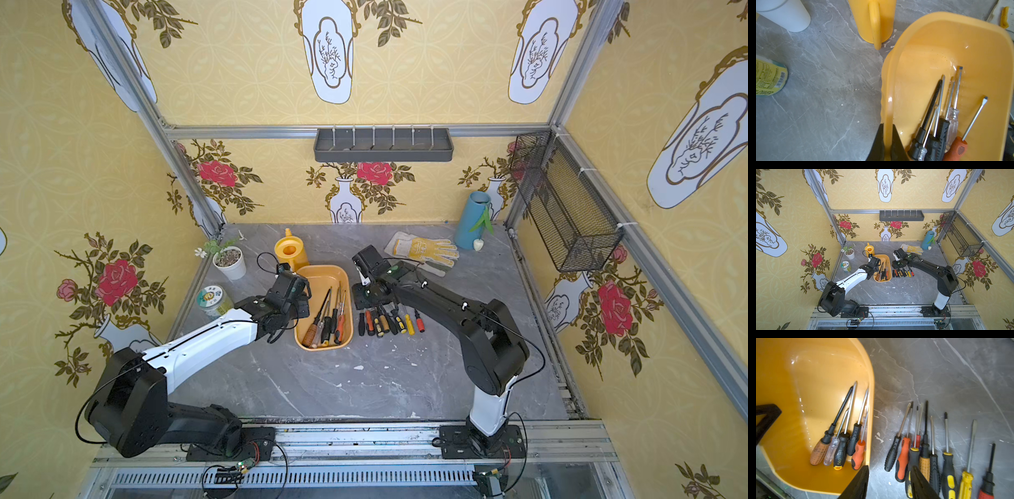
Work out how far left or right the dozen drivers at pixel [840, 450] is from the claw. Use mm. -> 97 mm left
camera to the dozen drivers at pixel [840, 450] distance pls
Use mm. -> About 188 mm
